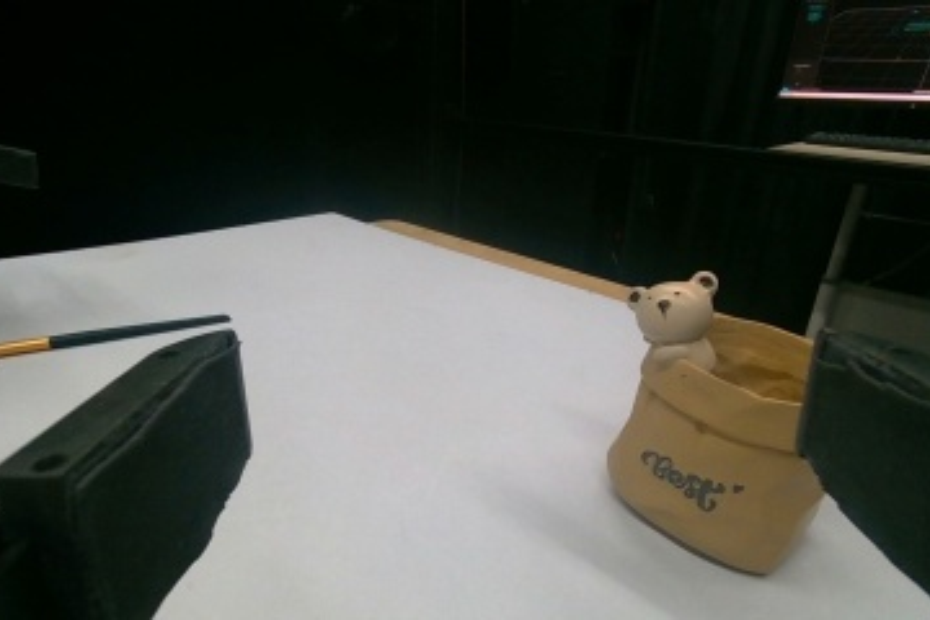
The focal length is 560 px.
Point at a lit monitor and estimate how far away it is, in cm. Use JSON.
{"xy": [905, 50], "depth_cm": 133.0}
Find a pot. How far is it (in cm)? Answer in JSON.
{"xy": [711, 476], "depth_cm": 20.7}
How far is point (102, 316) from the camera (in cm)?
40.3
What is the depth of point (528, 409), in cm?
32.1
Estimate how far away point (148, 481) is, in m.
0.062
